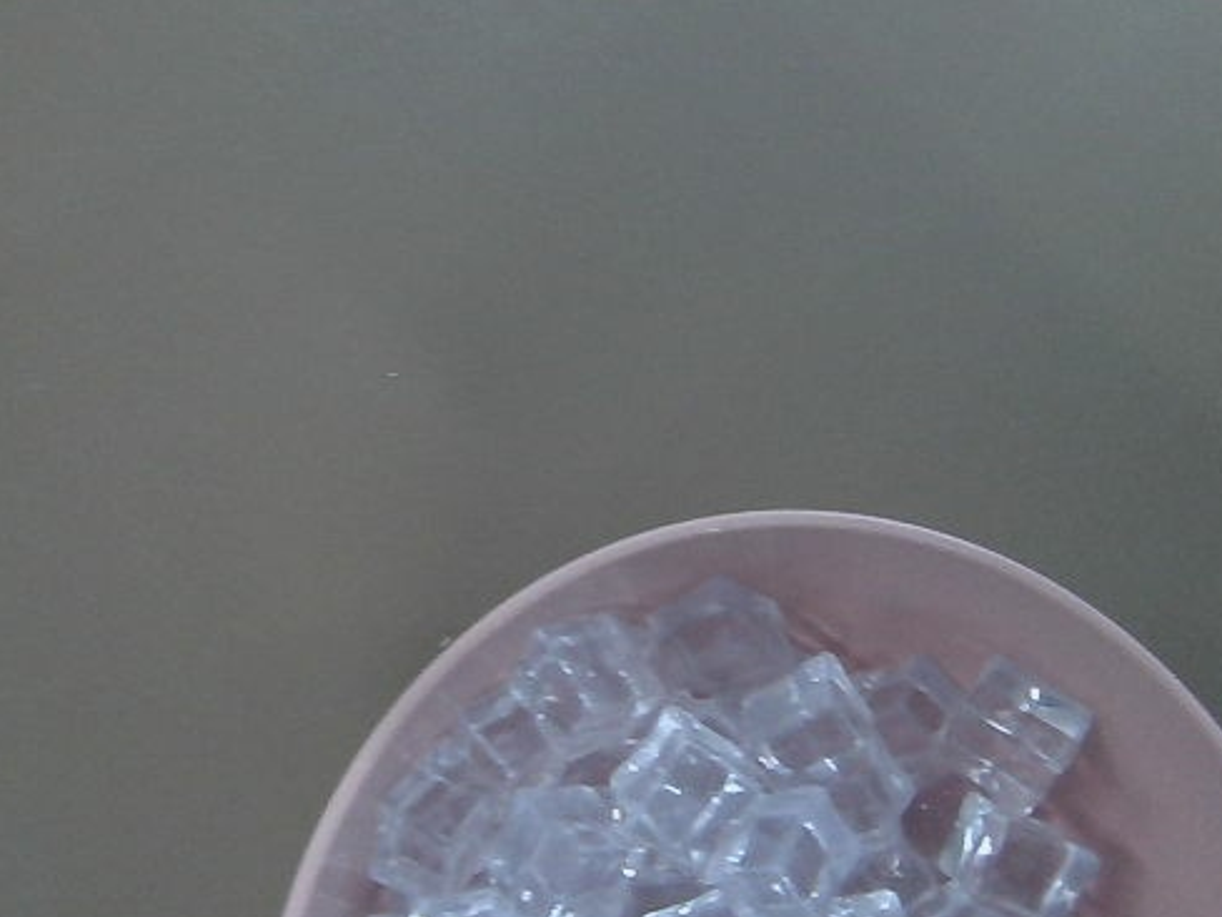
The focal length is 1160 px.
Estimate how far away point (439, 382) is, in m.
0.337
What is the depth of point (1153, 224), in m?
0.372
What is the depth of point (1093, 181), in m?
0.374
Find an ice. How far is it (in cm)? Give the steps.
Location: (1015, 863)
Edge pixels: (991, 903), (1040, 822)
Apparent size = √((1040 - 991)² + (903 - 822)²) = 95 px
True size ≈ 2.1 cm
Depth = focal length · true size / apparent size = 1160 · 2.1 / 95 = 25.6 cm
